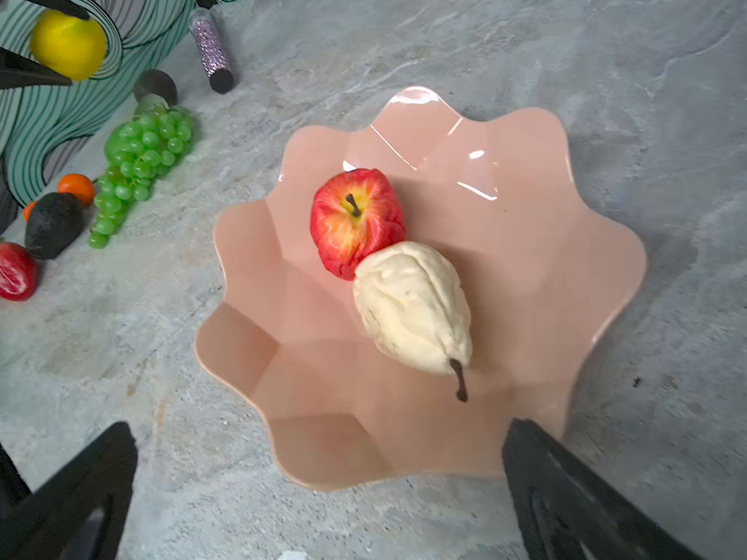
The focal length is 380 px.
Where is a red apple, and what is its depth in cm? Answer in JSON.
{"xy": [357, 215], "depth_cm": 24.0}
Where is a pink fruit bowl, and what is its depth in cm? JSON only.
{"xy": [365, 419], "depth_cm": 20.6}
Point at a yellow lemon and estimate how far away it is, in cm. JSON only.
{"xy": [66, 38], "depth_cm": 36.9}
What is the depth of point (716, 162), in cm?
24.3
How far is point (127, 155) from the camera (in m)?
0.468
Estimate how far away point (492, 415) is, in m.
0.173
